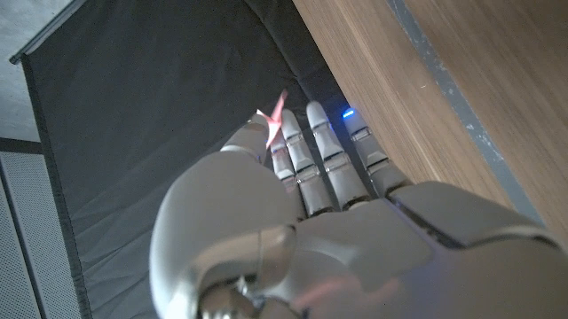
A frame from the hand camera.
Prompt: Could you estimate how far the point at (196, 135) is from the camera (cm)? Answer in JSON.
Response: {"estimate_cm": 51.8}

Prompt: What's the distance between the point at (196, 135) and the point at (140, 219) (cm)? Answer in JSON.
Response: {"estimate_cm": 25.2}

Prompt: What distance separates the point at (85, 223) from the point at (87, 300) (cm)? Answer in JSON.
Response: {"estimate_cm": 18.5}

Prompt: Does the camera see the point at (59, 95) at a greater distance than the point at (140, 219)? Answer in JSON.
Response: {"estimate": true}

